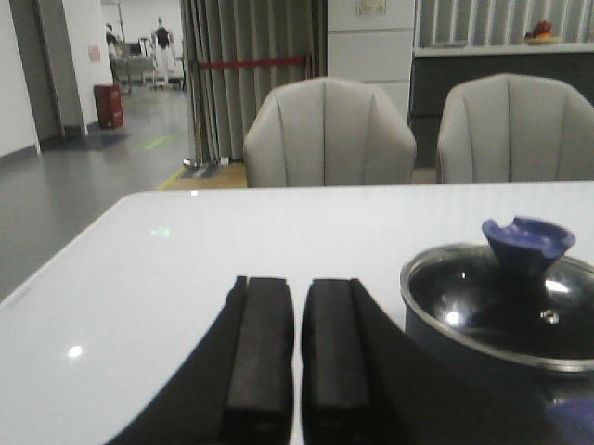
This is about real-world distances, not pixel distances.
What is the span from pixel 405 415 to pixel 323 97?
131.1 centimetres

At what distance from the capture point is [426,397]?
0.07 meters

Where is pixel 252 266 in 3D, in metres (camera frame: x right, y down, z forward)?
(-0.058, 0.083, 0.585)

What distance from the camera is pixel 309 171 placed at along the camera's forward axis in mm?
1333

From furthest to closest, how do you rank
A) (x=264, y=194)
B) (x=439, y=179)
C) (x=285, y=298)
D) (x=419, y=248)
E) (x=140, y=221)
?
(x=439, y=179) > (x=264, y=194) > (x=140, y=221) > (x=419, y=248) > (x=285, y=298)

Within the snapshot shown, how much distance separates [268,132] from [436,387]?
3.958ft

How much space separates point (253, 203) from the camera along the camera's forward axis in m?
0.81

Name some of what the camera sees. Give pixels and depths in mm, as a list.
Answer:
- pot [455, 357]: 296 mm

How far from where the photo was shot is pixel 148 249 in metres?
0.64

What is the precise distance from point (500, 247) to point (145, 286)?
39.8cm

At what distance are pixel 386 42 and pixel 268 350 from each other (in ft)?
10.14

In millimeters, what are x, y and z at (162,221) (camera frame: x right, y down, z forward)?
(-219, 31, 741)

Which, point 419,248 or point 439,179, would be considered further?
point 439,179

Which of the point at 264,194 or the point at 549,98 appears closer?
the point at 264,194

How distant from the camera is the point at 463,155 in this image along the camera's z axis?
1233 mm

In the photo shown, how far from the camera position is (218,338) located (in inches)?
3.51

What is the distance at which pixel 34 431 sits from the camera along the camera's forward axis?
0.34 meters

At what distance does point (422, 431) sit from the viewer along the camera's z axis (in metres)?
0.06
